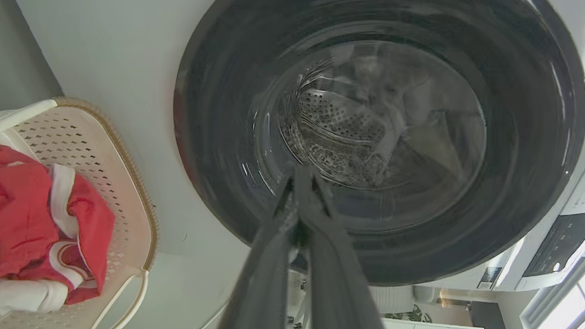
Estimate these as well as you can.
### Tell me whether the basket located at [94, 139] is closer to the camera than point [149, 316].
Yes

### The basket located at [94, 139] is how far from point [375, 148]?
39.3 cm

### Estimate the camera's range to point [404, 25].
28.6 cm

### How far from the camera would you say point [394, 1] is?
27.0 cm

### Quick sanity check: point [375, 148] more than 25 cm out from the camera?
Yes

